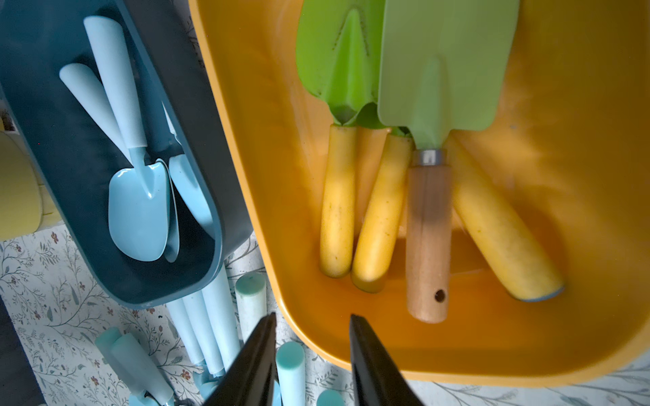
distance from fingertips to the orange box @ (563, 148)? 14.0 cm
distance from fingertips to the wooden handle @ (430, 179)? 8.8 cm
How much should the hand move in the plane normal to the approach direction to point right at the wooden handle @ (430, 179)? 5.9 cm right and 4.3 cm up
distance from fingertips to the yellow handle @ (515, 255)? 10.5 cm
